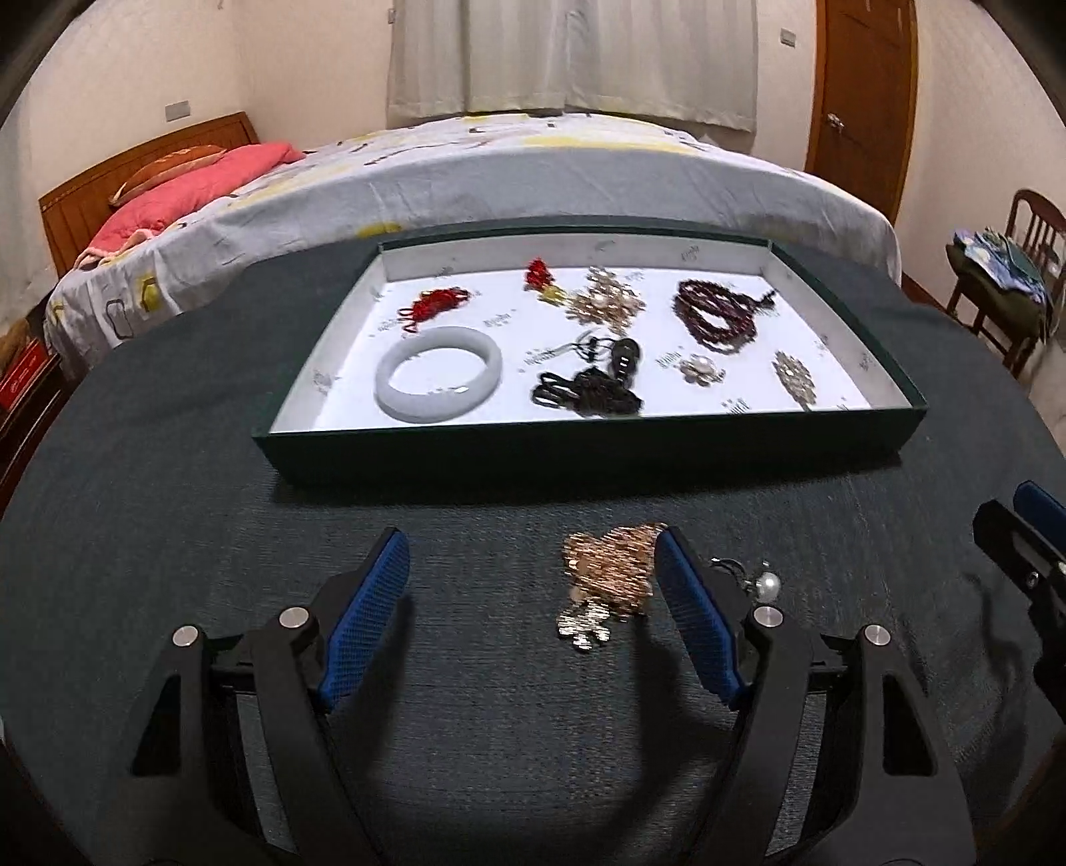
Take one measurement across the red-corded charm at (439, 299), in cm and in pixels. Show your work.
Physical size ≈ 4.2 cm
Endpoints: (405, 321), (459, 287)
Apparent size = sqrt((459 - 405)^2 + (321 - 287)^2) = 64 px
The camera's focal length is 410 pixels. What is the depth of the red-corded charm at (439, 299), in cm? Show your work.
Distance = focal length * physical size / apparent size = 410 * 4.2 / 64 = 26.9 cm
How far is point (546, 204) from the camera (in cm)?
46.7
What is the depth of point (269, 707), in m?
0.04
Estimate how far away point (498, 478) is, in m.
0.16
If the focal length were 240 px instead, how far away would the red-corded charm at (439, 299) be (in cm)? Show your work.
Distance = focal length * physical size / apparent size = 240 * 4.2 / 64 = 15.8 cm
